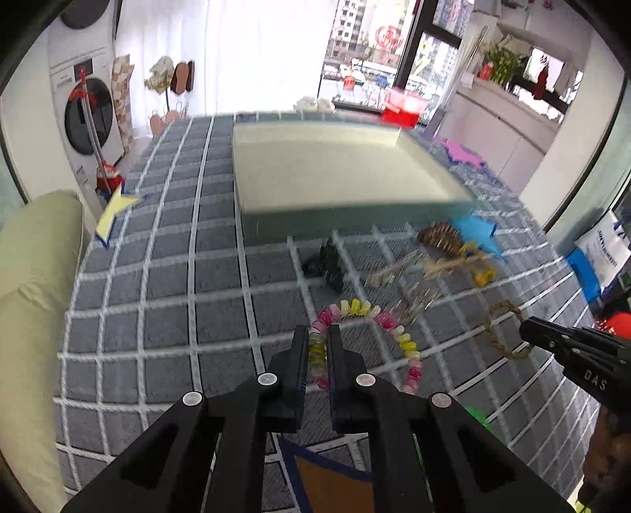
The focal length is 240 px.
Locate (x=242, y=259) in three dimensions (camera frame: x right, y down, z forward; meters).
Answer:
(-0.061, -0.008, 0.192)

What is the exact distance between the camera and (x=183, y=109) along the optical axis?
4.340 ft

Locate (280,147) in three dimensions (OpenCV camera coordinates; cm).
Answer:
(-5.2, -17.0, 30.6)

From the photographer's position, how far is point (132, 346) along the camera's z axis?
0.432ft

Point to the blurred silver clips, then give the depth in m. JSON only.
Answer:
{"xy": [417, 300], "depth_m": 0.195}

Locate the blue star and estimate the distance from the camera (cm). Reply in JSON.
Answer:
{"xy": [473, 229], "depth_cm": 27.9}

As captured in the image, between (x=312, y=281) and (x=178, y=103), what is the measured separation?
1934mm

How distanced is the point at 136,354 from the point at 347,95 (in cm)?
220.1

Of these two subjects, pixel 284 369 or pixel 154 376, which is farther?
pixel 154 376

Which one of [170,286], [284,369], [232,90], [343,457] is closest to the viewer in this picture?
[284,369]

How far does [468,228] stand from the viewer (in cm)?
27.8

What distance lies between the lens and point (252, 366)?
5.66 inches

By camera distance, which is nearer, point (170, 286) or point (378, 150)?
point (170, 286)

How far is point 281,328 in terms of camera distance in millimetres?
163

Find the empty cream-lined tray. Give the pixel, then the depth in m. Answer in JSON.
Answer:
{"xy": [335, 173], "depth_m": 0.283}

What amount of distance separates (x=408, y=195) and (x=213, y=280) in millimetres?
247

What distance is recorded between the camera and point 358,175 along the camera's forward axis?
0.290m

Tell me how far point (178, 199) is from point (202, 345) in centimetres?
16.6

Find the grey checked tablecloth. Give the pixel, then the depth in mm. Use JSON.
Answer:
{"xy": [157, 276], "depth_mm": 168}

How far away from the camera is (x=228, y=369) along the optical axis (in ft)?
0.459

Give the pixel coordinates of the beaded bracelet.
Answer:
(394, 328)

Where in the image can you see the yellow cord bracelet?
[478, 272]

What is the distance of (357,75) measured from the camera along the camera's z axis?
152.3 centimetres
